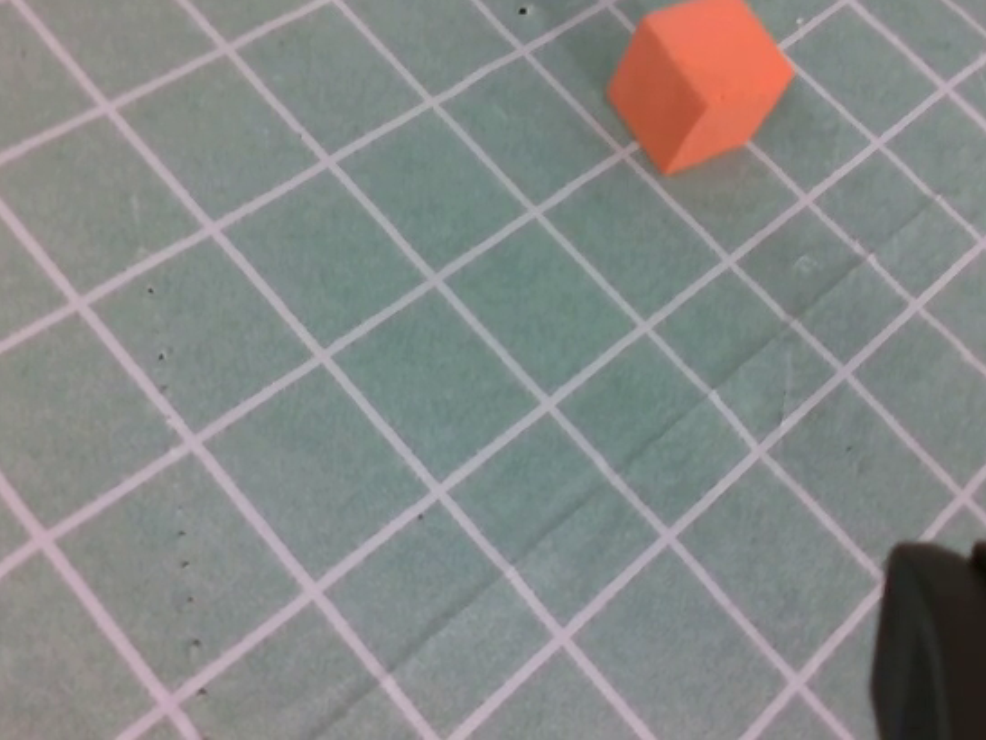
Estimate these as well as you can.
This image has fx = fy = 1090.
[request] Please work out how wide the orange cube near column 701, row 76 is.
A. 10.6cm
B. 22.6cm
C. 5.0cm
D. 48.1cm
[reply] C.
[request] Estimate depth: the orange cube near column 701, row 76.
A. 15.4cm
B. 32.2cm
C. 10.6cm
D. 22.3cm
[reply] B.
